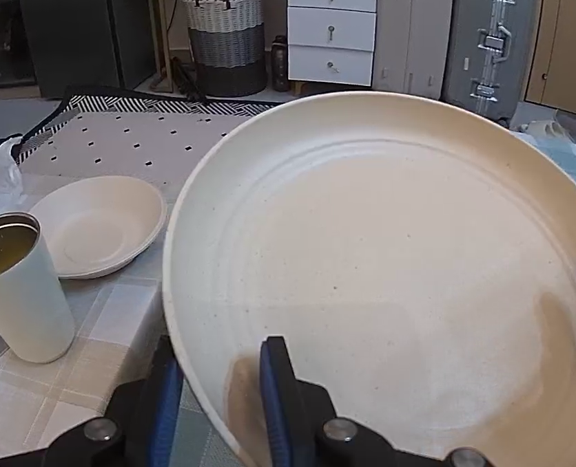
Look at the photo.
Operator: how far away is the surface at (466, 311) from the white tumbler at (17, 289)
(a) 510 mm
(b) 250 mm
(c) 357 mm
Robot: c
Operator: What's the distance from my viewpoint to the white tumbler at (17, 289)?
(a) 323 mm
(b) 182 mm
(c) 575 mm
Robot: a
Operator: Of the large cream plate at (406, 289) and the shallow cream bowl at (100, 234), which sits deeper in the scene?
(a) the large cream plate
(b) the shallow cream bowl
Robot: b
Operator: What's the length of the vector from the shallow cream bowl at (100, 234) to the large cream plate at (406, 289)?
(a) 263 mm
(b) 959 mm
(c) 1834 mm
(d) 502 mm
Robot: d
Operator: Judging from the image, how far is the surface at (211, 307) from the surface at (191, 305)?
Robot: 10 mm
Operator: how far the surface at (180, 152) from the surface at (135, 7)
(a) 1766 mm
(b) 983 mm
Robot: b
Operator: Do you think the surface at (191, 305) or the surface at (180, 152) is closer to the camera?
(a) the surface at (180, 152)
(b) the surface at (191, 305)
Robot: b
